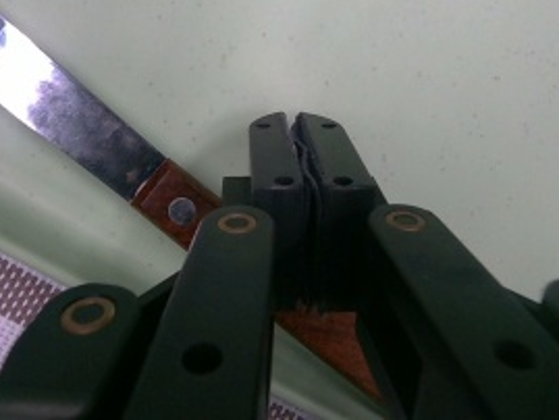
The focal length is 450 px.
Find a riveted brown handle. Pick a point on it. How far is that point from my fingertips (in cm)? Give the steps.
Where the fingertips would meet: pixel (302, 178), depth ~ 11.2 cm
Riveted brown handle: pixel (175, 200), depth ~ 10.2 cm
Forward = object depth - fingertip depth = 10.2 - 11.2 = -1.0 cm
Right of the fingertips ~ -2.9 cm
Down from the fingertips ~ 0.5 cm
Distance = sqrt(forward**2 + right**2 + down**2) = sqrt((-1.0)**2 + (-2.9)**2 + 0.5**2) = 3.1 cm
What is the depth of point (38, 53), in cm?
9.8
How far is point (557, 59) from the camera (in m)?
0.12
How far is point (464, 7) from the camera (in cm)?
11.5
